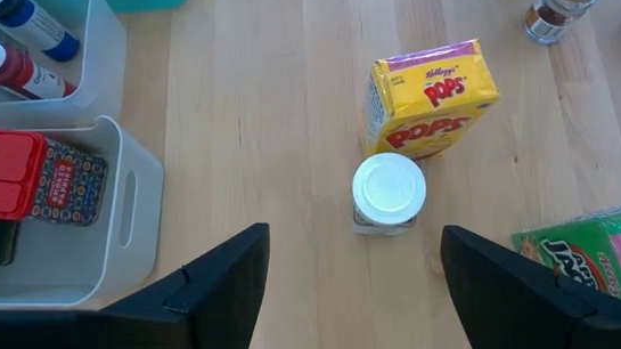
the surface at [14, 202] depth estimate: 26.9 centimetres
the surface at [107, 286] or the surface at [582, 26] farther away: The surface at [582, 26]
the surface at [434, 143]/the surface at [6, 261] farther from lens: The surface at [6, 261]
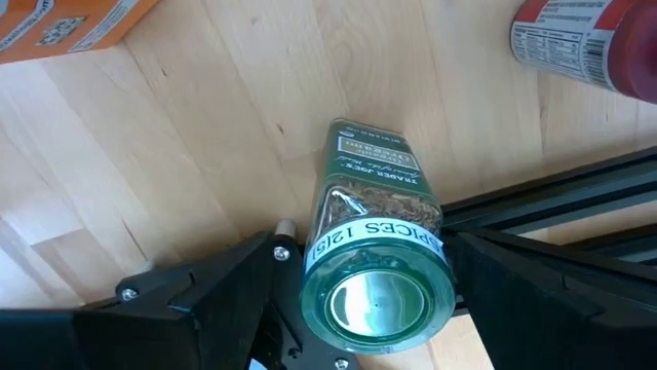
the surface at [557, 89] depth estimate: 16.9 centimetres
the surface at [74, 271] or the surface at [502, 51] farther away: The surface at [74, 271]
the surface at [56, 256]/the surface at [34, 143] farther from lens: The surface at [56, 256]
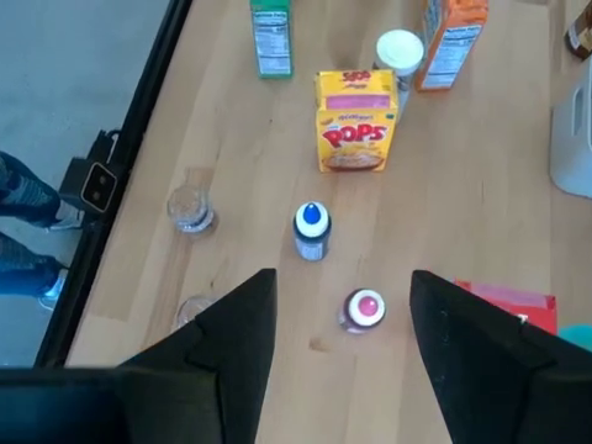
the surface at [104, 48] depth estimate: 157.9 centimetres
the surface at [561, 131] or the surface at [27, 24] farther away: The surface at [27, 24]
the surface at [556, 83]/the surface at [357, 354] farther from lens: The surface at [556, 83]
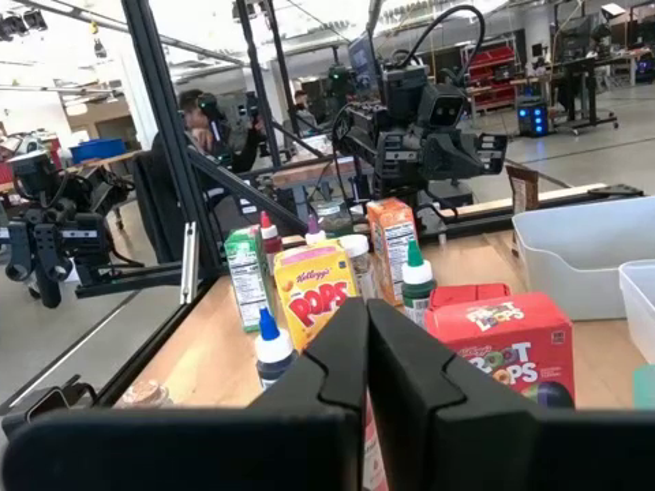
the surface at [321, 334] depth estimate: 8.3 centimetres
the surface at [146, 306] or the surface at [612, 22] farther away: The surface at [612, 22]
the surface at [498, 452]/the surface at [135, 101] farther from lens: The surface at [135, 101]
